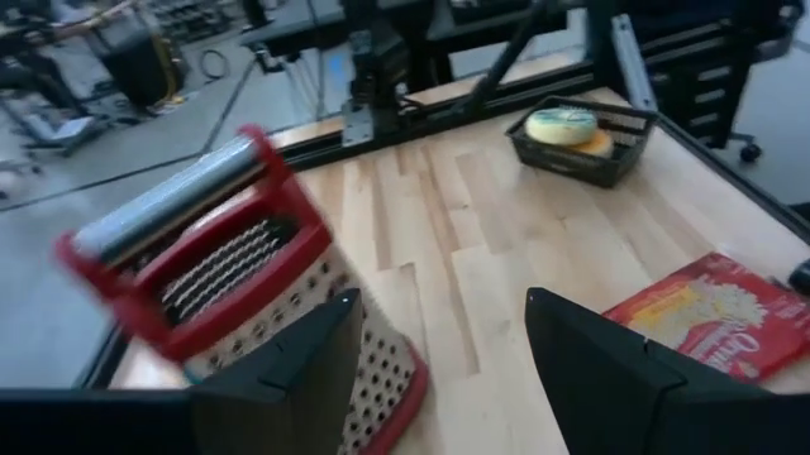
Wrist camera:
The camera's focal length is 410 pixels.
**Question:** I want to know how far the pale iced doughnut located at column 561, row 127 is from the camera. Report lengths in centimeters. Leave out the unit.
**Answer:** 48.0

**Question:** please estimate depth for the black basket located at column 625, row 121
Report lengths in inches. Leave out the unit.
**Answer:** 20.3

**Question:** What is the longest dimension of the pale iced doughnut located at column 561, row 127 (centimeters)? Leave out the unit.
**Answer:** 8.0

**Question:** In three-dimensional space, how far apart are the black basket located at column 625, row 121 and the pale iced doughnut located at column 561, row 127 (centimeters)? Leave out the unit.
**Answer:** 10.4

